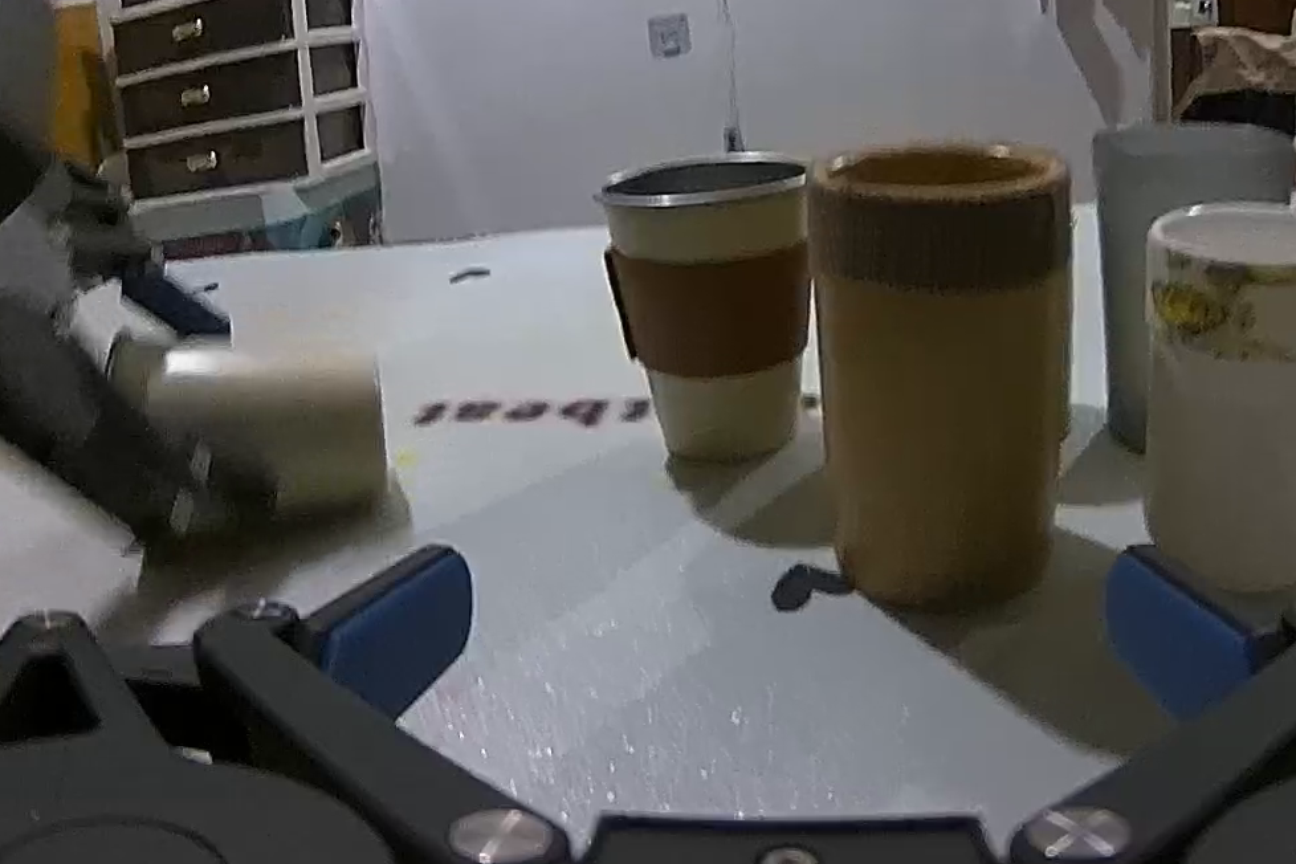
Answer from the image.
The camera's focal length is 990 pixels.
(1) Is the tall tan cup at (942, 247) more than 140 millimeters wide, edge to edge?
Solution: No.
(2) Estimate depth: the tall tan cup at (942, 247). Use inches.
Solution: About 9.1 inches.
